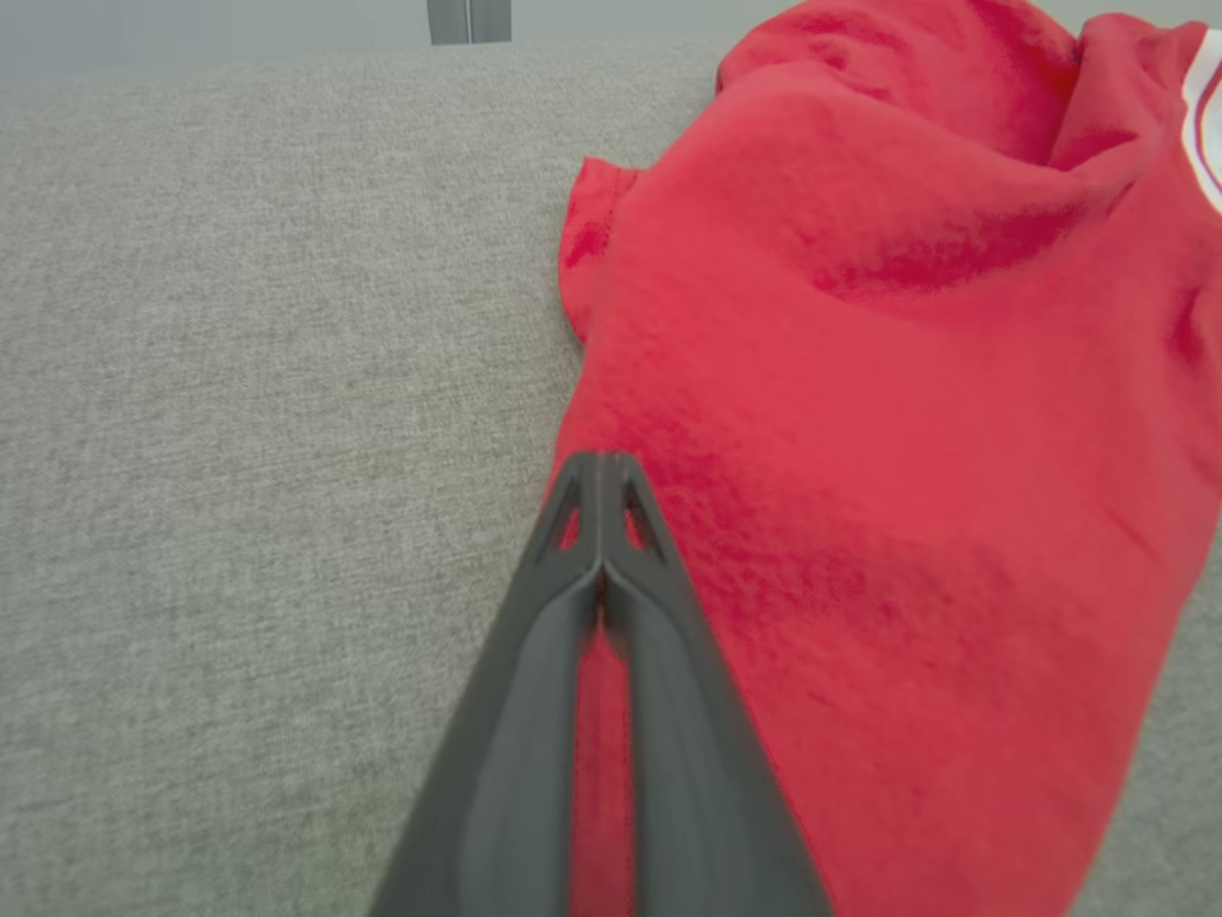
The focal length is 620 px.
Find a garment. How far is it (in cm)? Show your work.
Pixel: (906, 294)
Edge pixels: (570, 201), (1201, 565)
Size in pixels = √((1201 - 570)² + (565 - 201)²) = 728 px
Real size ≈ 17.2 cm
Depth = focal length · real size / size in pixels = 620 · 17.2 / 728 = 14.6 cm
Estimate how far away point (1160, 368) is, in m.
0.155
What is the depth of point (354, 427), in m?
0.138
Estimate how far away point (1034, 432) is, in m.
0.138
